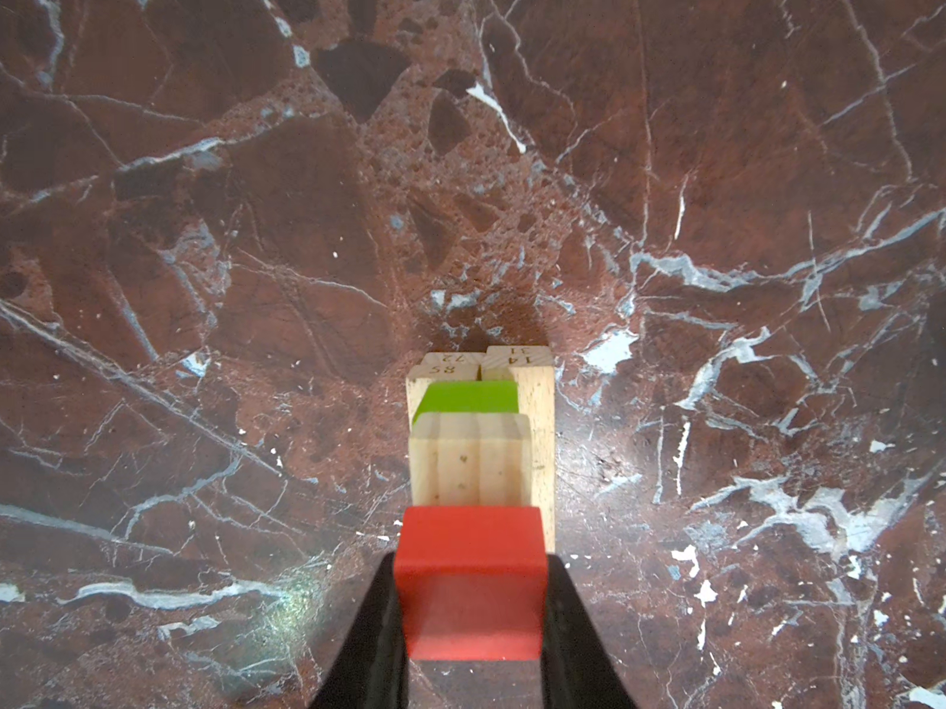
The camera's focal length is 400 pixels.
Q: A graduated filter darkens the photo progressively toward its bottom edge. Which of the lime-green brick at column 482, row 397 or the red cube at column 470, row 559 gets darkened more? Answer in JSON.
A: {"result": "the red cube"}
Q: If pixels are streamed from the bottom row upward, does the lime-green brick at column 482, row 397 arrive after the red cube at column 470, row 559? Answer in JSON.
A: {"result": "yes"}
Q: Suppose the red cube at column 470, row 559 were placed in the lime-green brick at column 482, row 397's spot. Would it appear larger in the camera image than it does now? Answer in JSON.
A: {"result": "no"}
